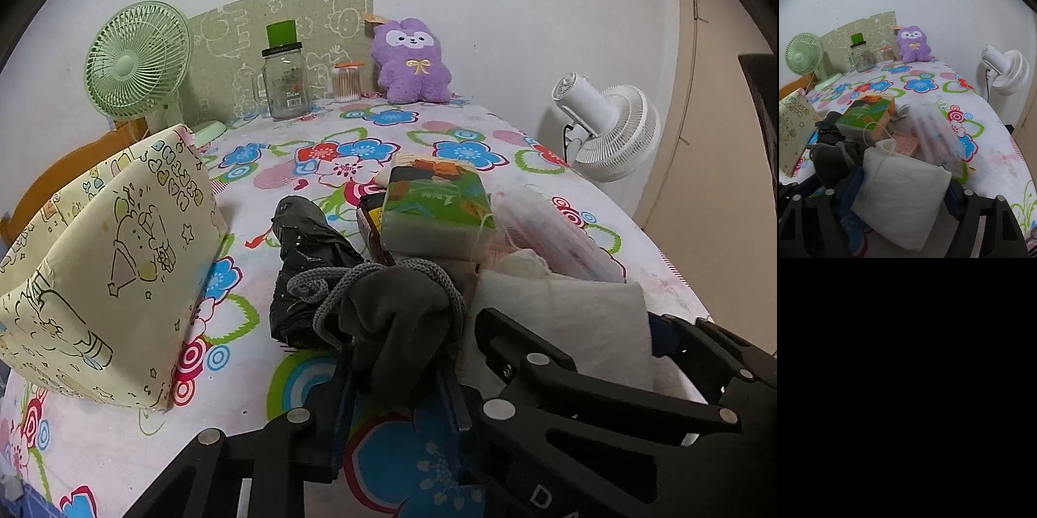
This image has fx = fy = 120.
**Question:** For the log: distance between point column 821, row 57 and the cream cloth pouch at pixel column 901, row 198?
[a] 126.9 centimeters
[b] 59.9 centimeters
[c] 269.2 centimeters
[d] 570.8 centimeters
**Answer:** [b]

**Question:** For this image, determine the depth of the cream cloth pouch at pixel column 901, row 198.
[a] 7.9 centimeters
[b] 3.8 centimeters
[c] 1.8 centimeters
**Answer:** [a]

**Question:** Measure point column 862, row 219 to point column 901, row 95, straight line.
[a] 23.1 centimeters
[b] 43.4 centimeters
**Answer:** [a]

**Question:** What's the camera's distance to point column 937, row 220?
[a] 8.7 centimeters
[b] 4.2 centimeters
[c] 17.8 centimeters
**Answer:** [a]

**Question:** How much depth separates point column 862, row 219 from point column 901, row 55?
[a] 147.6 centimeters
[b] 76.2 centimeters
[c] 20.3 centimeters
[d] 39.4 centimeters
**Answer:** [d]

